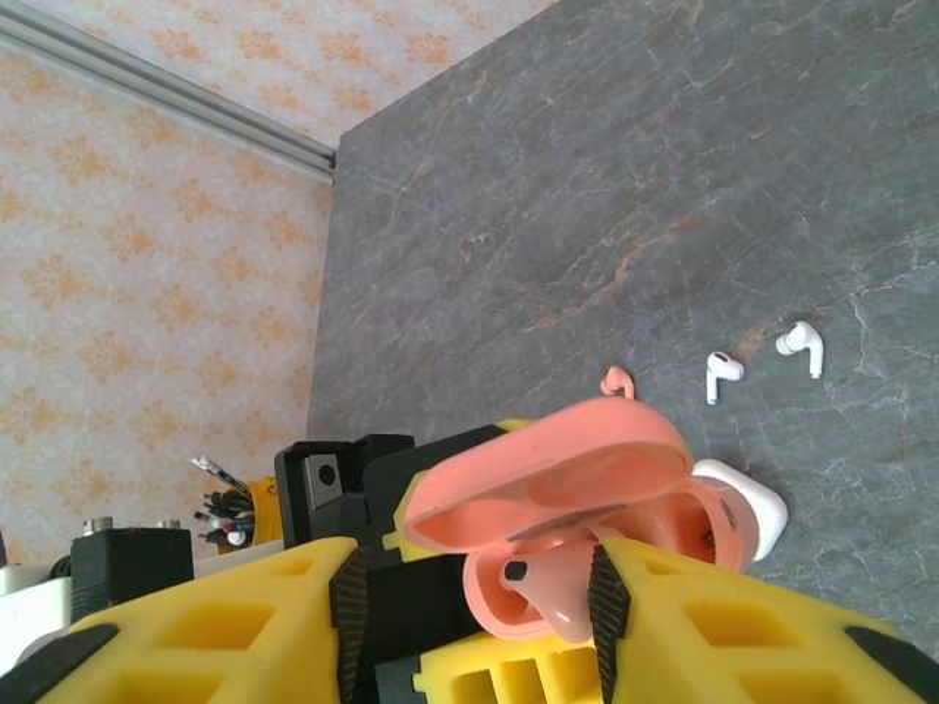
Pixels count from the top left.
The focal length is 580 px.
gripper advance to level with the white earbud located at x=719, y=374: 25cm.
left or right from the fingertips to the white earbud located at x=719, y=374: Right.
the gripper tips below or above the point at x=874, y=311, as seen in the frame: Below.
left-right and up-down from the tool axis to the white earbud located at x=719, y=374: 15cm to the right and 10cm down.
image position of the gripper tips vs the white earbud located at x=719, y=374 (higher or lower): Lower.
